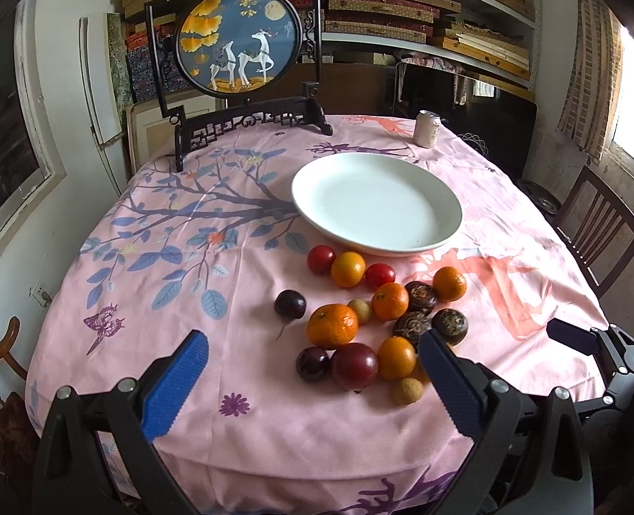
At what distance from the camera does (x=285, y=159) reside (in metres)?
0.48

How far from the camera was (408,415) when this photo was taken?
179 millimetres

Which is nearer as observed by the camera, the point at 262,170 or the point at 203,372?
the point at 203,372

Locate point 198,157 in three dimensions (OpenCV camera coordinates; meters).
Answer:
(-0.274, -0.233, 0.523)

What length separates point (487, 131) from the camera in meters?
1.10

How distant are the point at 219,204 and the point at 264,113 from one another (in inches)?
12.86

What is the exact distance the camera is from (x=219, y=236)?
333 mm

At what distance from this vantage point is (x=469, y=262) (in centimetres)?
30.6

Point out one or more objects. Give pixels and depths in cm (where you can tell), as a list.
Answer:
- white plate (443, 236)
- round deer screen (238, 41): 40.7 cm
- large mandarin (333, 326): 20.8 cm
- dark red plum (355, 366): 18.4 cm
- desk (186, 285): 27.4 cm

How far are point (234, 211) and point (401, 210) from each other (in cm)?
25.2

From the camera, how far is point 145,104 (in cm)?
102.1

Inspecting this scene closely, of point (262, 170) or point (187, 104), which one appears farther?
point (187, 104)

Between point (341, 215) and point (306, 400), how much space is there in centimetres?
24.6

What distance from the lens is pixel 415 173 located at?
1.373 ft

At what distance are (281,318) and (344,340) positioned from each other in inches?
2.87

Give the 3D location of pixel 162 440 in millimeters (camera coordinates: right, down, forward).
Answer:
(-129, 155, 147)

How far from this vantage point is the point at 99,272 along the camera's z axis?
0.924 feet
